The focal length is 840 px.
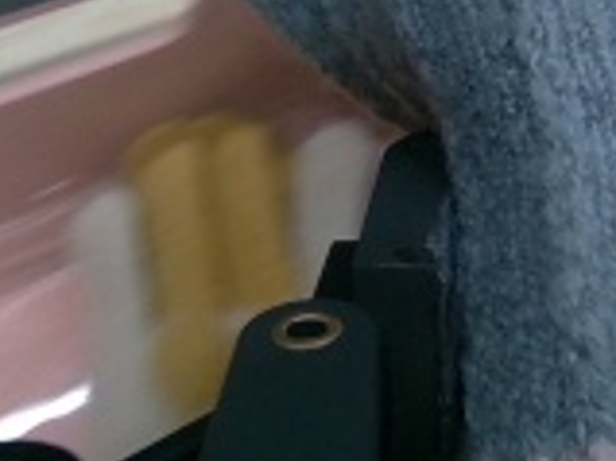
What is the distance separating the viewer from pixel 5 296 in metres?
0.262

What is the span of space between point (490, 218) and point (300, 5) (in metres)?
0.036

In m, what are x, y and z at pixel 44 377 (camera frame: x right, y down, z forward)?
(-0.068, 0.039, 0.252)

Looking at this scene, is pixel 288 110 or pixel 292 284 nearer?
pixel 292 284

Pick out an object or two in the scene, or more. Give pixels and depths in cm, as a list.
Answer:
- grey knitted glove (528, 9): 8.2 cm

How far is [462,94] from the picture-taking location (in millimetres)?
87

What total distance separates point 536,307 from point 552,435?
12 millimetres

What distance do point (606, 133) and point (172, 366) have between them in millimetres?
173

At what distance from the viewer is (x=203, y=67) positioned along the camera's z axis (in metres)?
0.235

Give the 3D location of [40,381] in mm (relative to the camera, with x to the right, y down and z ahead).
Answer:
(-69, 40, 252)

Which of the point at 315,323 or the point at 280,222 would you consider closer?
the point at 315,323

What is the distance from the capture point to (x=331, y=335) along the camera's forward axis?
2.91 inches

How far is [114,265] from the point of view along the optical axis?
0.258 m

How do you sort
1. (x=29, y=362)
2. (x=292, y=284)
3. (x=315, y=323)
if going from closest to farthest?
(x=315, y=323)
(x=292, y=284)
(x=29, y=362)

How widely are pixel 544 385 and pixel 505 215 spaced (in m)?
0.017

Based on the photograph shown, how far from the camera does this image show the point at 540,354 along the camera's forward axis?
7.9 cm

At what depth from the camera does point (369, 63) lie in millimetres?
99

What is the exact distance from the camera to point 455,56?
0.283 feet
